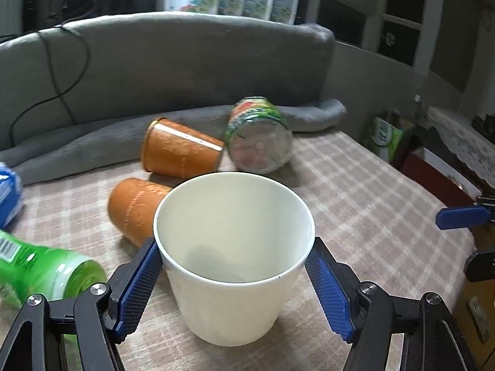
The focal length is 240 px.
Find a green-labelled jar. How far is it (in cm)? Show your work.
Position in the image: (260, 141)
Opposite edges: (228, 153), (284, 120)
Apparent span = √((284 - 228)² + (153 - 120)²) = 65 px
Real span ≈ 7.9 cm
Depth = focal length × real span / apparent span = 240 × 7.9 / 65 = 29.2 cm
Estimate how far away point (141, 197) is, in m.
0.180
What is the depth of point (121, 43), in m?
0.252
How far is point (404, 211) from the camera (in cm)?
27.8
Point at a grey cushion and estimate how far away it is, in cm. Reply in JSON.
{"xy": [161, 66], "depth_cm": 29.9}
